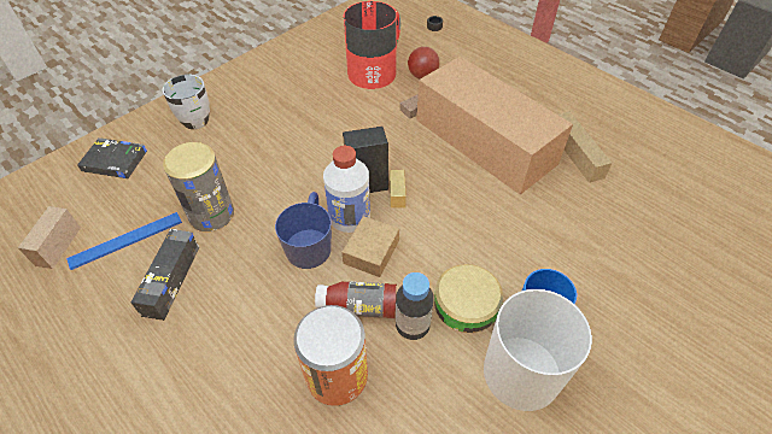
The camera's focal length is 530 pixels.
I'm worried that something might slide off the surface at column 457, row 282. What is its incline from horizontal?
~0°
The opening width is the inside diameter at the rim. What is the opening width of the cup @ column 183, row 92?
~6.1 cm
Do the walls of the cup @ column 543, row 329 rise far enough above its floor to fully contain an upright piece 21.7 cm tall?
No
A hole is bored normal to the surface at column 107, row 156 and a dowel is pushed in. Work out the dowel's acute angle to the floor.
~90°
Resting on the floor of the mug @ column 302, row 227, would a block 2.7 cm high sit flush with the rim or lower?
Yes
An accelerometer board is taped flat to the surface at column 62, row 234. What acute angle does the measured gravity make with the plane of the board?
~0°
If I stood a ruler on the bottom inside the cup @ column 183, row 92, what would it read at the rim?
~6.7 cm
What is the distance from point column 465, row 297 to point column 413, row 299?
~9.3 cm
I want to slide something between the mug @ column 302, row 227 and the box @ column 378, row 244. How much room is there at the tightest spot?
~2.1 cm
